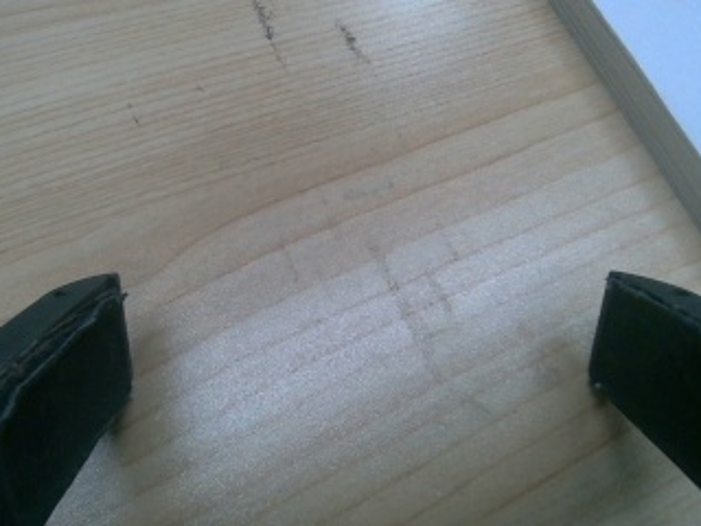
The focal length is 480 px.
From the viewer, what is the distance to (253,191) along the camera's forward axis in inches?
4.49

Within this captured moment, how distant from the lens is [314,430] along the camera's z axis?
0.306 ft

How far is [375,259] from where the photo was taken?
10.9cm

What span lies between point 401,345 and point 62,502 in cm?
7.3

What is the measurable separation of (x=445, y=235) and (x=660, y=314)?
50 millimetres

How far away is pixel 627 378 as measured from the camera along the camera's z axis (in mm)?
78

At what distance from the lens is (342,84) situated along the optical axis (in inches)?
5.10

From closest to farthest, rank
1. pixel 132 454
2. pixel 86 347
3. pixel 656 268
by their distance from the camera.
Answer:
pixel 86 347 < pixel 132 454 < pixel 656 268

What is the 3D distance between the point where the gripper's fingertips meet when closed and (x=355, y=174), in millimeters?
29

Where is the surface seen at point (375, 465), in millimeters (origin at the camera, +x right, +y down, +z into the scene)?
(5, 39, 92)

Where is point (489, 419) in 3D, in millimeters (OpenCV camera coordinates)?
(27, 31, 97)

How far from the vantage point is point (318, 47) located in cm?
13.5

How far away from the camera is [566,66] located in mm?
137

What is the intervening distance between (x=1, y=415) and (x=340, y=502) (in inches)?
2.36

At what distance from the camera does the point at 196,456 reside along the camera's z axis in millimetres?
89

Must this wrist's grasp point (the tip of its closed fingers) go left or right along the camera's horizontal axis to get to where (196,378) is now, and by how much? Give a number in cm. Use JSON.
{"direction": "left", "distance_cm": 3.2}

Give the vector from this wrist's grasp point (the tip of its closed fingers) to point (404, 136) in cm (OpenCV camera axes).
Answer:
(1.3, -3.9, 1.1)

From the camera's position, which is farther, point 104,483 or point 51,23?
point 51,23

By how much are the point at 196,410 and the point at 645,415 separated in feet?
0.25

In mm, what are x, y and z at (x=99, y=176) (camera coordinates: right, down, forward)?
(-63, -22, 113)

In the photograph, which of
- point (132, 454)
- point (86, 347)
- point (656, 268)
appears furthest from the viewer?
point (656, 268)

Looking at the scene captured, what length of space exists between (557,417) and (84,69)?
0.480 feet

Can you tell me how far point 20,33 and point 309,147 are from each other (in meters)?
0.10

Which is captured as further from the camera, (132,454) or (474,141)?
(474,141)

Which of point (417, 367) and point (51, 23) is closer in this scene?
point (417, 367)

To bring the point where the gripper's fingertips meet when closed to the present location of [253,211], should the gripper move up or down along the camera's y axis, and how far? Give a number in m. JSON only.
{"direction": "up", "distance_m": 0.019}

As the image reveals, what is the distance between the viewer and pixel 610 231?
117mm
